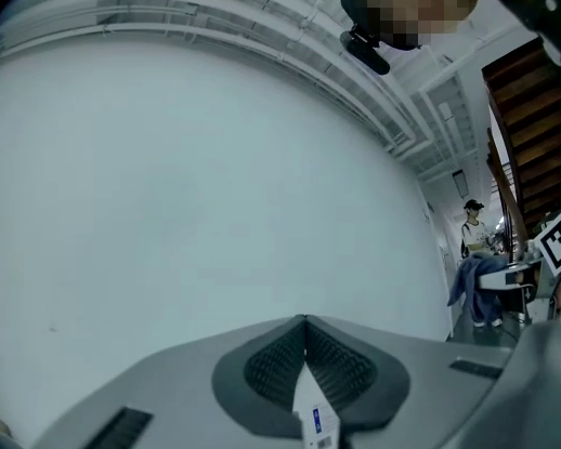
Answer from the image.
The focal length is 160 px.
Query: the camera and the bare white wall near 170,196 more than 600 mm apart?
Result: no
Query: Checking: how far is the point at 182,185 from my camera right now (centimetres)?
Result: 42.0
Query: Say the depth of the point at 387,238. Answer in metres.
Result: 0.837
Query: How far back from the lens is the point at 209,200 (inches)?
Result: 17.4
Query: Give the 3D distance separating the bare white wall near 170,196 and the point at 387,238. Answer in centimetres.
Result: 102.9
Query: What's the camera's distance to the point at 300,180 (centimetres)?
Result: 64.6
